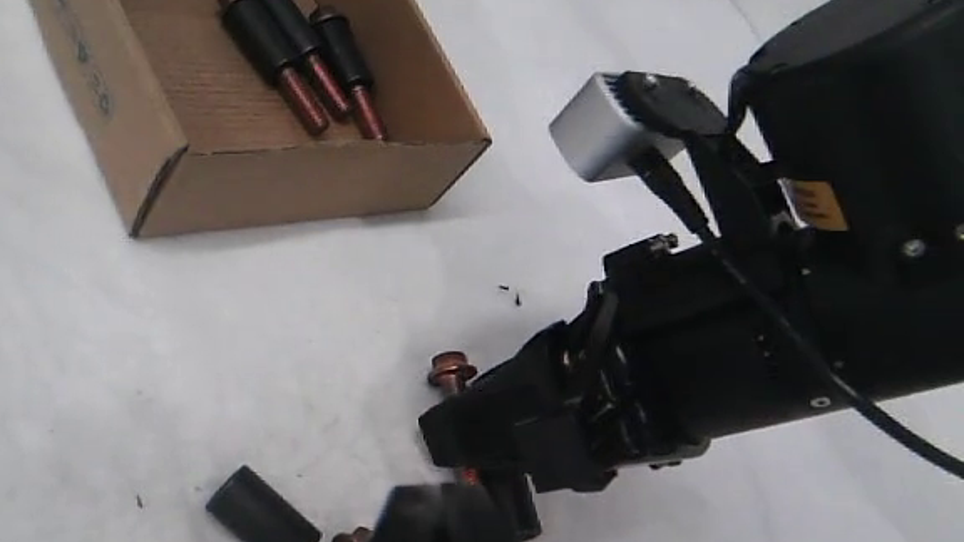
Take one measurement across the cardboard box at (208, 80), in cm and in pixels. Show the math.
True span ≈ 15.6 cm
Opposite edges: (68, 94), (444, 57)
Span in pixels = √((444 - 68)² + (94 - 57)²) = 378 px
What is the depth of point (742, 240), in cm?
22.5
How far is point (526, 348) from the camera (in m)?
0.270
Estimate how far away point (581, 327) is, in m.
0.261
